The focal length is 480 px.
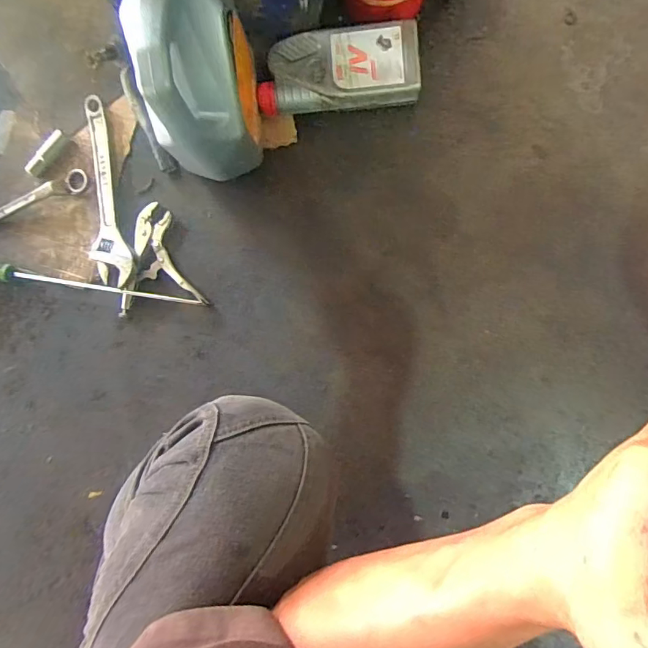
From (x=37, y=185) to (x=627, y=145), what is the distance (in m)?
0.882

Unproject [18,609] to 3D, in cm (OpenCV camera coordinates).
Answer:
(-49.7, 46.2, 79.8)

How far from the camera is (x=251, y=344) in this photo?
2.417ft

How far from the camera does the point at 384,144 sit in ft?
2.361

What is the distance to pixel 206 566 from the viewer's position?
323mm

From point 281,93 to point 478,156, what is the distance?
1.004ft

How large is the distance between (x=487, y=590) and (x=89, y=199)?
0.730 m

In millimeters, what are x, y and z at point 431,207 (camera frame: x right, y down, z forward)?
(162, -176, 720)

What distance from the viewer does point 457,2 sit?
0.714m

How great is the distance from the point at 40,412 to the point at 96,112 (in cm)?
48.2

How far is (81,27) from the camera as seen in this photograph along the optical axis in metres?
0.703

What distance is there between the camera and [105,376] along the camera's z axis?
30.78 inches

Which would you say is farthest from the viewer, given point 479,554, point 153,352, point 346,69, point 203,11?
point 153,352

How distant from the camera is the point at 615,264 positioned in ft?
2.353

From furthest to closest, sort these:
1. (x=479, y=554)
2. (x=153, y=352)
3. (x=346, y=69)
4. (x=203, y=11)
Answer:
(x=153, y=352) → (x=346, y=69) → (x=203, y=11) → (x=479, y=554)

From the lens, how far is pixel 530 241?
28.23 inches

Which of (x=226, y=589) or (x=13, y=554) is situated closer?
(x=226, y=589)

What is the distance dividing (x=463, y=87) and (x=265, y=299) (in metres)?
0.436

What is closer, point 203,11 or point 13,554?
point 203,11

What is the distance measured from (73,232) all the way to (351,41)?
0.499 m

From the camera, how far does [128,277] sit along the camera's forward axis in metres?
0.733

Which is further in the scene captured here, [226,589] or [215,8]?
[215,8]

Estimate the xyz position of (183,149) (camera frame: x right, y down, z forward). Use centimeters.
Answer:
(-16.6, -20.7, 57.0)
